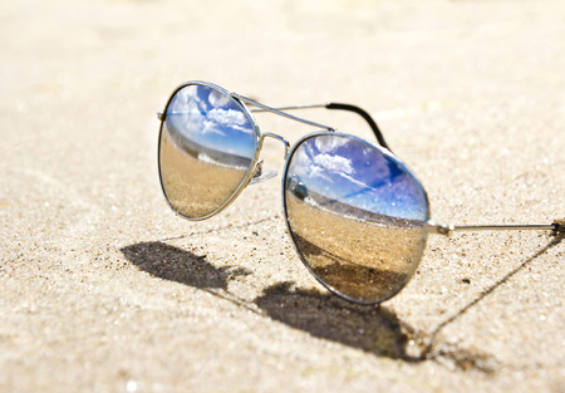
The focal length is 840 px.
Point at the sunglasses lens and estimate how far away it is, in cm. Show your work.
Pixel: (354, 216)
Edges: (314, 136), (394, 293)
Size in pixels = √((394 - 314)² + (293 - 136)²) = 176 px
Physical size ≈ 5.5 cm
Distance = focal length · physical size / size in pixels = 840 · 5.5 / 176 = 26.2 cm
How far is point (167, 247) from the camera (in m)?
0.294
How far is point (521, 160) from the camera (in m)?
0.364
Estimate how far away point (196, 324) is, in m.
0.239
